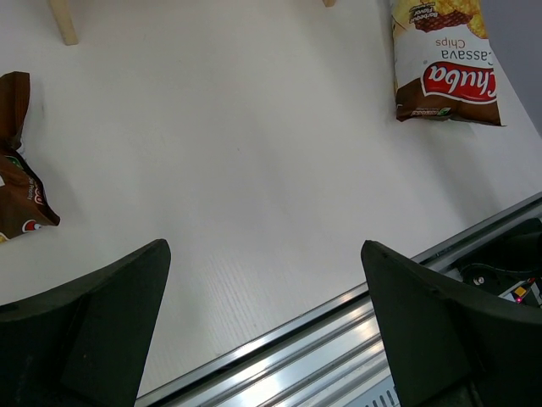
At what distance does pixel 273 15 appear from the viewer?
1.604 ft

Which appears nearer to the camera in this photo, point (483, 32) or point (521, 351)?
point (521, 351)

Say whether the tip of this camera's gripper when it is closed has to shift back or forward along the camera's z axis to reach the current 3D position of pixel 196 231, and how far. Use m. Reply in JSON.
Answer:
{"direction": "forward", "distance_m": 0.223}

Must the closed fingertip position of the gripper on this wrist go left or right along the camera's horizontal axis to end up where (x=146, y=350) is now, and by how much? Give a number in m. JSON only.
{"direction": "left", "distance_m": 0.045}

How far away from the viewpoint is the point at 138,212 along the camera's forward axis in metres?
0.36

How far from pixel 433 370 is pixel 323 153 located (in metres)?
0.38

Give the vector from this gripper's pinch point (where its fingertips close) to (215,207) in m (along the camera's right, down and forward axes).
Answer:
(-0.064, -0.018, 0.237)

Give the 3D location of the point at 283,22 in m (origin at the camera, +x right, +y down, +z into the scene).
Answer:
(0.016, -0.276, 0.492)

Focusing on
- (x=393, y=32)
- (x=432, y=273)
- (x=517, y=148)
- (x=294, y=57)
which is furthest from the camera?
(x=517, y=148)

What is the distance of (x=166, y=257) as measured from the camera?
0.14 metres

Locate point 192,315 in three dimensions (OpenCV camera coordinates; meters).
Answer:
(-0.084, 0.114, 0.348)

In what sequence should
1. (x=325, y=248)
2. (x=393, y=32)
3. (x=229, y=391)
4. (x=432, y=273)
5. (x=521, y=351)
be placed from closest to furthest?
(x=521, y=351), (x=432, y=273), (x=229, y=391), (x=325, y=248), (x=393, y=32)

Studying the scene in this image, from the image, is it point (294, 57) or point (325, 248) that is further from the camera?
point (294, 57)

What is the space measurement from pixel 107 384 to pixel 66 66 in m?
0.40

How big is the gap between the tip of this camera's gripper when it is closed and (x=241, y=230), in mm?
242

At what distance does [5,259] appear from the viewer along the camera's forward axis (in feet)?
1.02

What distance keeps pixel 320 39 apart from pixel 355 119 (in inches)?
5.52

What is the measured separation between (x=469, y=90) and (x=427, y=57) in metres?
0.08

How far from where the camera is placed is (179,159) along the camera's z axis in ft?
1.27

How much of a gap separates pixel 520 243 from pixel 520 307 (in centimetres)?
48.4

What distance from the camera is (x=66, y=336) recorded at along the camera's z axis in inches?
2.91

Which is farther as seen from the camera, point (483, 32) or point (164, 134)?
point (483, 32)

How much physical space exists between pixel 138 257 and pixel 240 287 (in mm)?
263

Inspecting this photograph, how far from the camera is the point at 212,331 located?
1.147ft

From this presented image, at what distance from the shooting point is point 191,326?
1.132ft

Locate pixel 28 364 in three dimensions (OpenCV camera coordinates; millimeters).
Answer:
(-46, 30, 62)

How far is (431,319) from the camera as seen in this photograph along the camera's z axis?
0.09m
